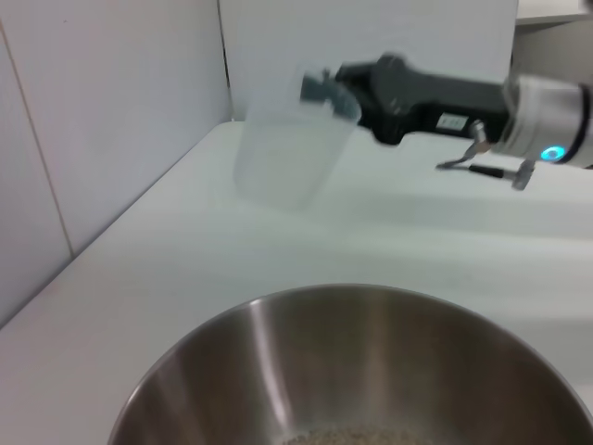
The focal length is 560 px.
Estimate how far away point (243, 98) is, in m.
0.851
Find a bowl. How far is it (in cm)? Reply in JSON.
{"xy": [295, 362], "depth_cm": 35.0}
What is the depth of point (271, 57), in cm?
80.4
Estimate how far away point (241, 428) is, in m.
0.336
